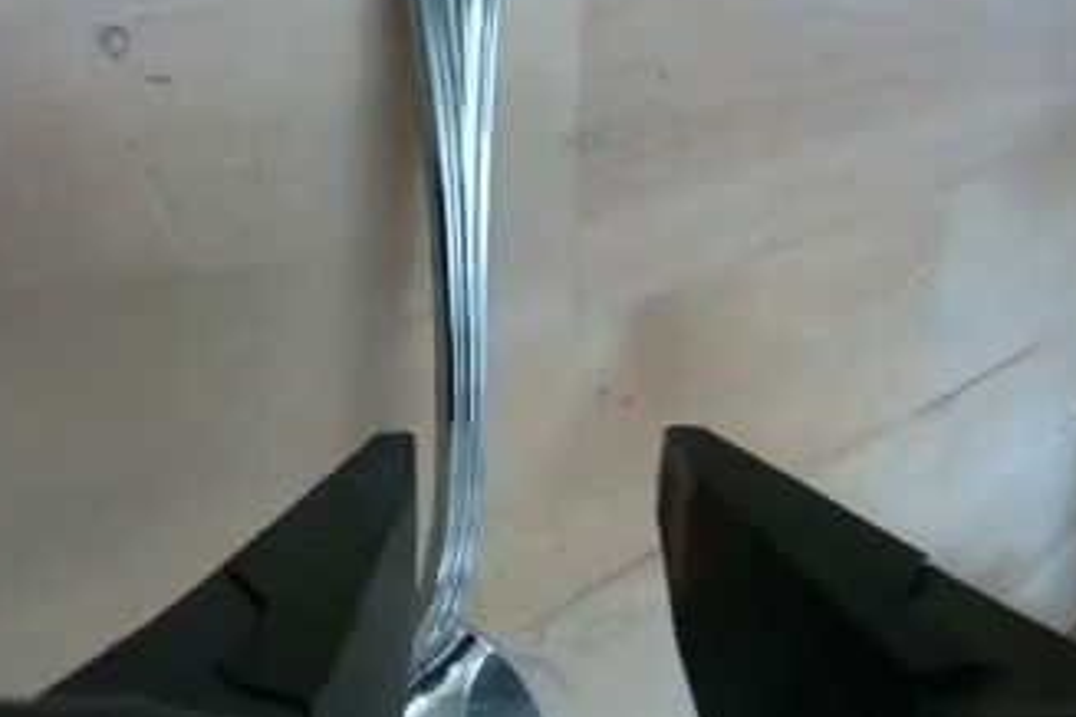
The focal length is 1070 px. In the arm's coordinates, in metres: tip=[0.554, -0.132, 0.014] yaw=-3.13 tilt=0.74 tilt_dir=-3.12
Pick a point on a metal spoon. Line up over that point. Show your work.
Metal spoon: at (452, 179)
Spot straight below the gripper: (398, 401)
Offset right in the image ≈ 0.004 m
Offset up in the image ≈ 0.027 m
Image right, in the arm's axes = (cos(yaw), sin(yaw)) = (cos(-3.13), sin(-3.13)) = (-1.000, -0.012)
Image up, in the arm's axes = (-sin(yaw), cos(yaw)) = (0.012, -1.000)
Move = offset right × image right + offset up × image up = 0.004 × (-1.000, -0.012) + 0.027 × (0.012, -1.000) = (-0.004, -0.027) m
Target = tip + move = (0.554, -0.132) + (-0.004, -0.027) = (0.550, -0.159) m
Distance to move = √((-0.004)² + (-0.027)²) = 0.027 m
Lined up already (within 0.02 m)? 0.027 ≥ 0.02, so no
